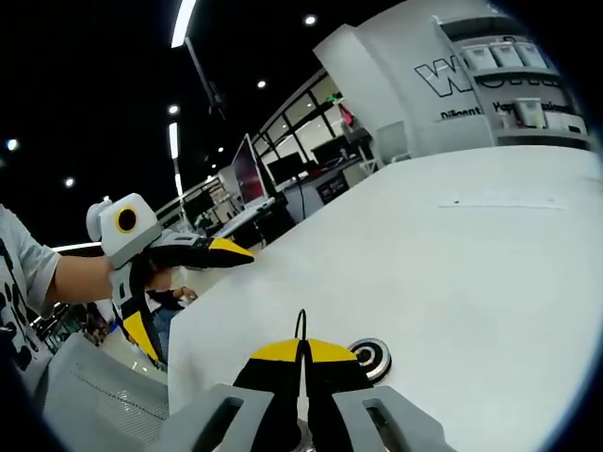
camera-to-spot at <223, 347> distance: 25.2 cm
camera depth of the spot at <294, 278>: 35.1 cm
estimated depth of the spot at <388, 87>: 150.2 cm
d(the spot at <147, 348>, the spot at <362, 75>): 256.6 cm
the spot at <305, 113> distance to camera: 343.0 cm
